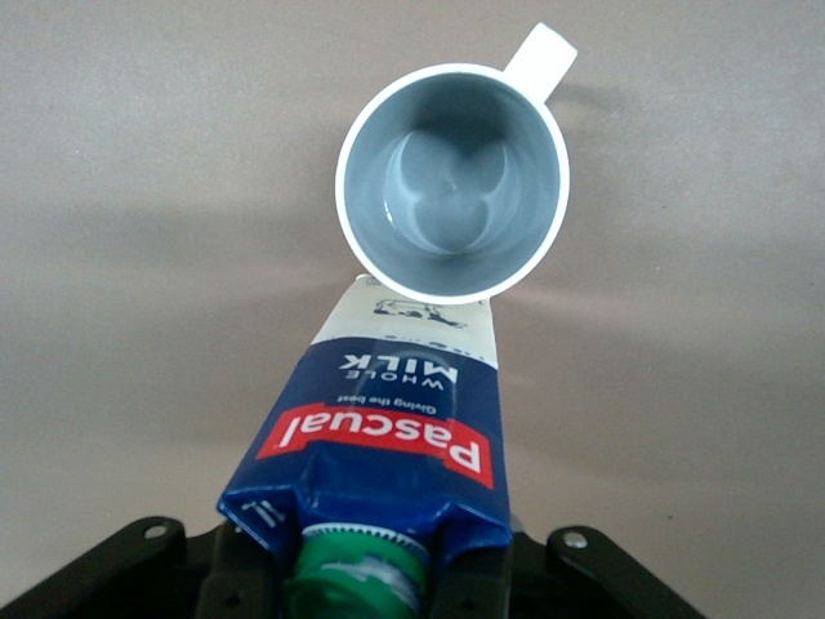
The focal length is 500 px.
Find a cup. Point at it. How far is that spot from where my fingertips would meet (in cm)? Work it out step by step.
Where the fingertips would meet: pixel (385, 504), depth ≈ 16.4 cm
Cup: pixel (454, 170), depth ≈ 26.3 cm
Forward = object depth − fingertip depth = 26.3 − 16.4 = 9.9 cm
Right of the fingertips ≈ 3.0 cm
Down from the fingertips ≈ -13.8 cm
Distance = √(forward² + right² + down²) = √(9.9² + 3.0² + (-13.8)²) = 17.2 cm
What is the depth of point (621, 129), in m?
0.25
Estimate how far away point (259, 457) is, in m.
0.11
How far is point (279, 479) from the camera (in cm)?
10.6
